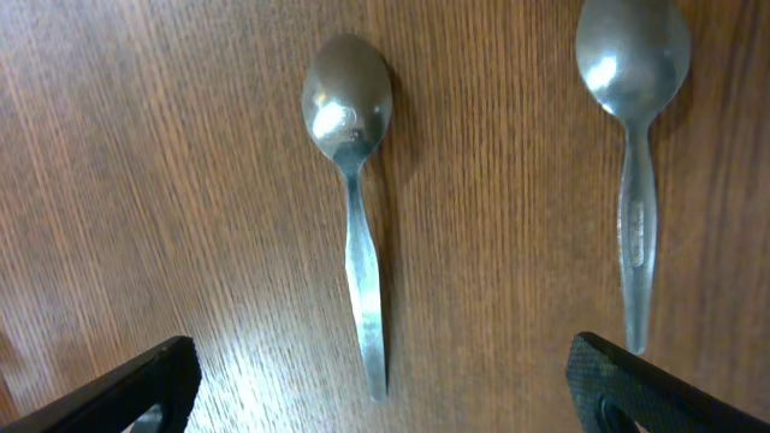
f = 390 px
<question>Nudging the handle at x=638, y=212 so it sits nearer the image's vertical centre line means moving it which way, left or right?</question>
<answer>Left</answer>
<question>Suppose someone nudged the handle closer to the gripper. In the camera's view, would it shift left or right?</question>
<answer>Left</answer>
